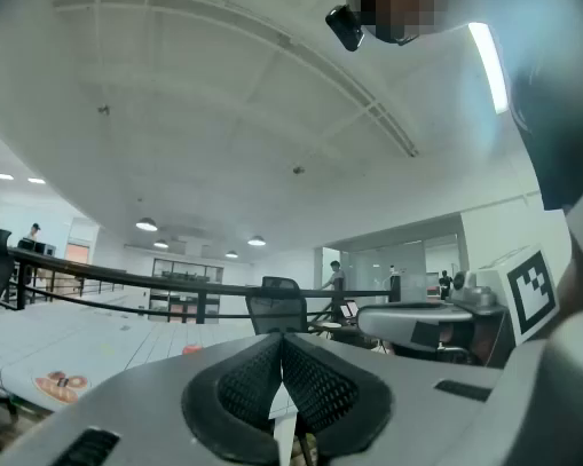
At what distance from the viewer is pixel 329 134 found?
9.253 ft

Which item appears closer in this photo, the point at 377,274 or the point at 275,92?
the point at 275,92

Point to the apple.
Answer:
(192, 350)

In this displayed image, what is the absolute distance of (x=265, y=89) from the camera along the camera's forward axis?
6.930ft

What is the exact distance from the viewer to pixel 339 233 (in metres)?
3.953

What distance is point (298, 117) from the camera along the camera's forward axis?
8.451 ft

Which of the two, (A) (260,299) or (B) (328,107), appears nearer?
(A) (260,299)

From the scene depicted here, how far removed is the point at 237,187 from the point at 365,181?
3.056m

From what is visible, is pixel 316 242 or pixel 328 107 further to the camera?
pixel 316 242

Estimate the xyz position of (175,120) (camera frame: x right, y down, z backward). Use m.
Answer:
(-1.949, -1.990, -2.367)

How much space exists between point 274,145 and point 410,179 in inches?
103.07

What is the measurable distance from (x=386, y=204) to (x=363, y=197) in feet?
1.818

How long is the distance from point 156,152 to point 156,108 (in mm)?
1084

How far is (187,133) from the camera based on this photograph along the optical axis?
2649 mm

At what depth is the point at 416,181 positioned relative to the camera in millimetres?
2747

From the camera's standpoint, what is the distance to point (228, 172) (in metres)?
3.743

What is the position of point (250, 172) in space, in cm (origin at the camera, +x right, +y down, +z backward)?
(-92.6, -140.0, -379.9)

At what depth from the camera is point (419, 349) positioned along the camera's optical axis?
0.104 meters
